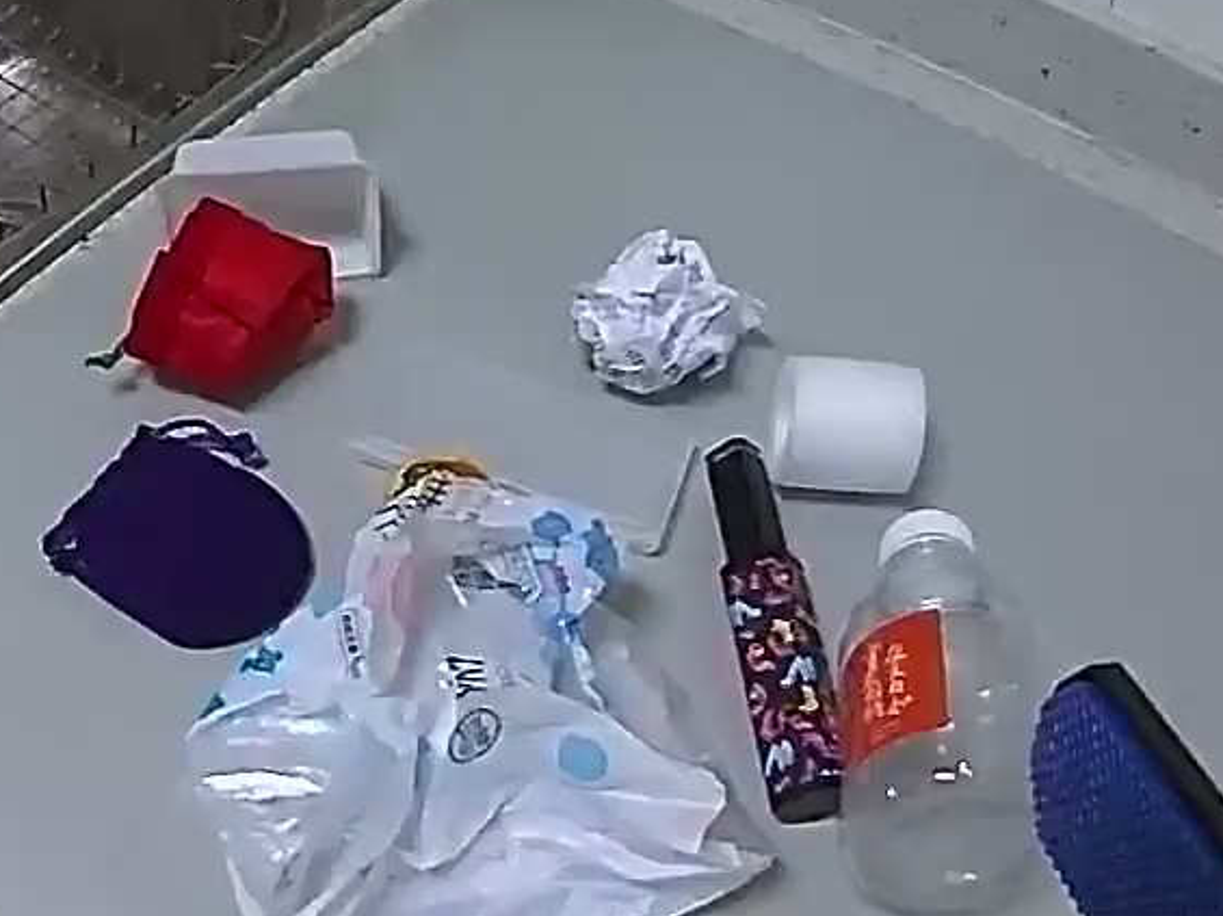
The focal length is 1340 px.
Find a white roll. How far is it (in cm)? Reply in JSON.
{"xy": [849, 423], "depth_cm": 41.4}
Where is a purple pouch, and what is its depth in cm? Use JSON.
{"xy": [187, 540], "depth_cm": 41.0}
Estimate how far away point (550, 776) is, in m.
0.33
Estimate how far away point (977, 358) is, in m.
0.48
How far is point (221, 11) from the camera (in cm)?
67.8
